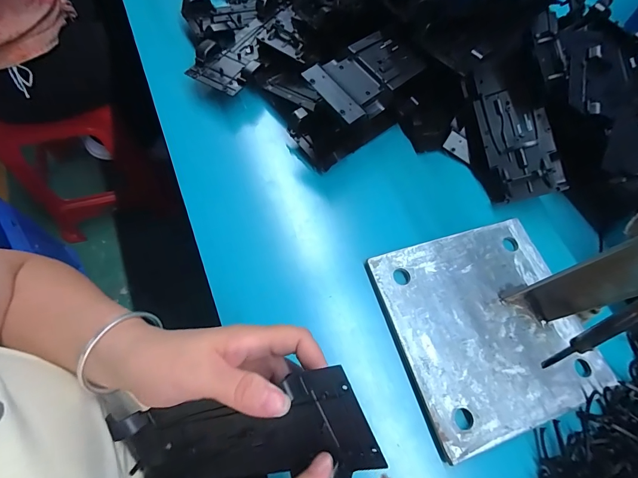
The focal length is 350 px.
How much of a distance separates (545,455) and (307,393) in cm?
25.0

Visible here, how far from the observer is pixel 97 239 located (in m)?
1.07

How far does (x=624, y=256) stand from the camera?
0.867 feet

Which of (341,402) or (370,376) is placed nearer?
(341,402)

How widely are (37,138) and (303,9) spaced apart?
711mm

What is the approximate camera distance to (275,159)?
1.346ft

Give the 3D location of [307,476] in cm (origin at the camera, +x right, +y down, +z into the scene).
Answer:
(-0.6, 13.1, 19.2)

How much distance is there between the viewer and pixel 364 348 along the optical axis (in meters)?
0.34

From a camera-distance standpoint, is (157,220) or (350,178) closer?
(350,178)

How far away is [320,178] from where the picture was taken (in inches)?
16.02

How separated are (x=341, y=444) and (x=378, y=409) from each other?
120 millimetres

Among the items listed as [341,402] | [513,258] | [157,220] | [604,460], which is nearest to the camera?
[341,402]

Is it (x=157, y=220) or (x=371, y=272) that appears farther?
(x=157, y=220)

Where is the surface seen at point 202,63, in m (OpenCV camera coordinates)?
(-0.141, -0.214, 0.423)

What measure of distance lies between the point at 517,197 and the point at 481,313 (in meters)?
0.14

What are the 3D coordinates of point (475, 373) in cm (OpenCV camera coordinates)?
(14.6, 12.6, 32.5)

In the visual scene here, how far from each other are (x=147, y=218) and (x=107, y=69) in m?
0.49

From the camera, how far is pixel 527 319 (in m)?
0.35

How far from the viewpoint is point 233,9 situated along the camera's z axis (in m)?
0.50

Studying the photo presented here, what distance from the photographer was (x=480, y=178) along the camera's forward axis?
1.389ft

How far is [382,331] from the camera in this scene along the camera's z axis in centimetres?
34.2

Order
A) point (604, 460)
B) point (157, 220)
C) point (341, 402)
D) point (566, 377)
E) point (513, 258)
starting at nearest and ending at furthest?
point (341, 402) < point (604, 460) < point (566, 377) < point (513, 258) < point (157, 220)

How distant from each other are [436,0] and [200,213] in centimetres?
31.6
